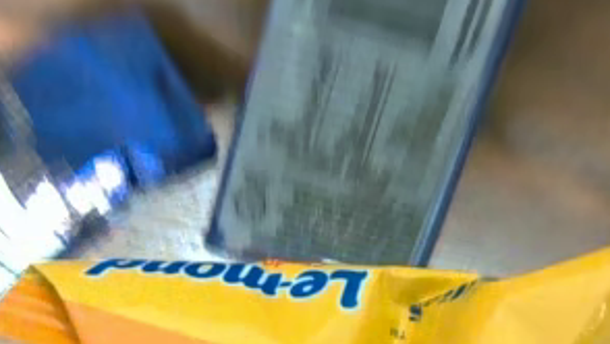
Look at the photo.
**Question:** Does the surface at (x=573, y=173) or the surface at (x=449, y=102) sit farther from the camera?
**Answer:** the surface at (x=573, y=173)

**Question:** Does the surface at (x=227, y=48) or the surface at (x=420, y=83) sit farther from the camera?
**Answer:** the surface at (x=227, y=48)

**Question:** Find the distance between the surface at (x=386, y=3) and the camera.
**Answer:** 10.5 centimeters

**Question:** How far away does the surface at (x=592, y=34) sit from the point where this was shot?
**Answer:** 12.4 centimeters

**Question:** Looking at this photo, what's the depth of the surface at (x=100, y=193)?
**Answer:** 11.4 centimeters

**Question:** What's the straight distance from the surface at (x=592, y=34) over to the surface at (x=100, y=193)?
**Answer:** 9.3 centimeters

